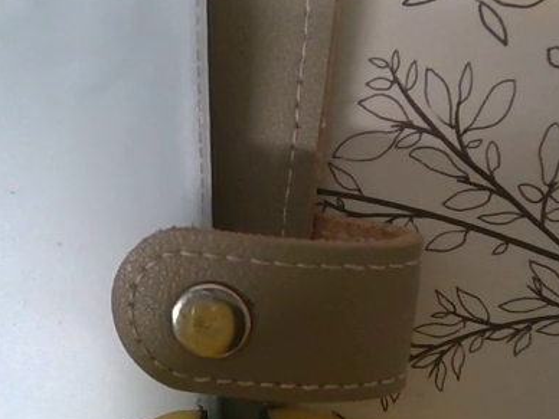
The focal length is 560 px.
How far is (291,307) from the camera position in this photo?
0.226ft

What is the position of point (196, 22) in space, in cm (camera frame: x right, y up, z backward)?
(-1.1, 2.4, -7.2)

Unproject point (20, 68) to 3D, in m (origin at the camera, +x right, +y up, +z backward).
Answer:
(-0.039, 0.021, -0.082)

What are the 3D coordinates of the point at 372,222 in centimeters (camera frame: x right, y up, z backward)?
(1.4, -0.2, -8.5)

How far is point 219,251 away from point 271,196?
0.055 ft

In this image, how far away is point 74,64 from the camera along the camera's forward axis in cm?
7.9

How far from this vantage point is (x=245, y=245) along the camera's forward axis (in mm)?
66

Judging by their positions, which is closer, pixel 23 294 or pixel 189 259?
pixel 189 259

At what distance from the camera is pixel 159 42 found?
0.074m

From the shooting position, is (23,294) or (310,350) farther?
(23,294)

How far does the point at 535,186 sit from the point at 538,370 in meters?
0.026

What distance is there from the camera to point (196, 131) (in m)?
0.075

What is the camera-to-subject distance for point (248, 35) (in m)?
0.077

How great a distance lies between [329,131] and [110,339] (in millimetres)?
47

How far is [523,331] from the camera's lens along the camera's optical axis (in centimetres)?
8.2

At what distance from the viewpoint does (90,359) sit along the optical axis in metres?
0.090

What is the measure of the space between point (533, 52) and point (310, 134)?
3.1 cm

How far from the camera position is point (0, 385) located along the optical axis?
98 millimetres
